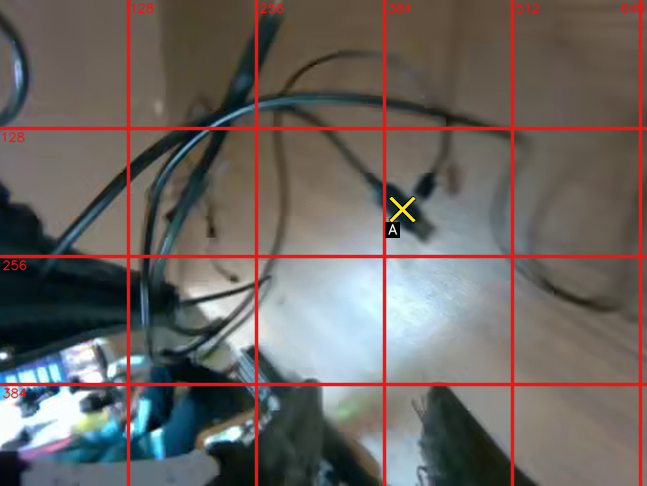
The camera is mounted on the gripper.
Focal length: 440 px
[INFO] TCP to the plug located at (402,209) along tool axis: 0.29m
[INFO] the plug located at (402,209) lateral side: Right
